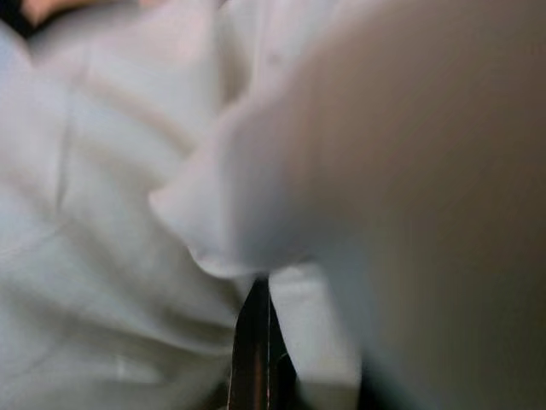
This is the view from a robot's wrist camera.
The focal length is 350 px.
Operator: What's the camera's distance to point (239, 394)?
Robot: around 2.4 inches
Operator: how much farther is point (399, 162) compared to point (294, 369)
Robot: around 1.5 inches
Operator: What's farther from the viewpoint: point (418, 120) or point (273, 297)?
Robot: point (418, 120)
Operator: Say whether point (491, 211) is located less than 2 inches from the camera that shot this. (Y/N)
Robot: N
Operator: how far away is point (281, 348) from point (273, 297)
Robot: around 0.4 inches
